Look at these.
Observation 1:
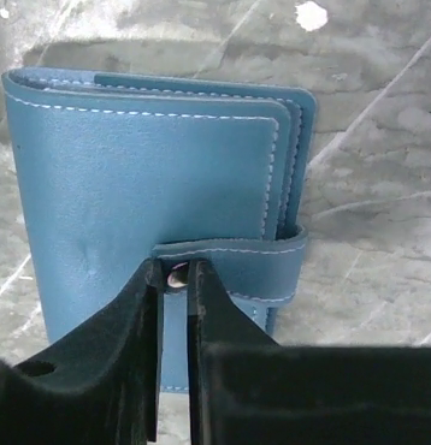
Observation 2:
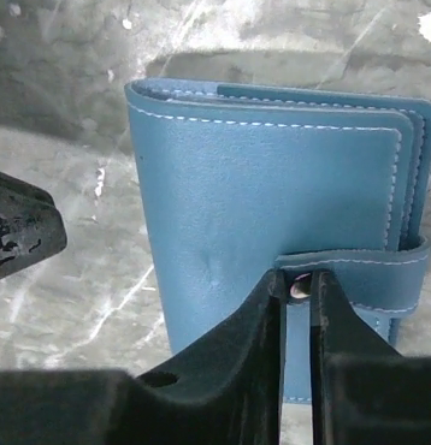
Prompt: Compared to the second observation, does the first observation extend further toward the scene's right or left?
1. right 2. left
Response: 1.

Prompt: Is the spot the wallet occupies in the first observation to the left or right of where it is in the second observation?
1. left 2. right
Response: 1.

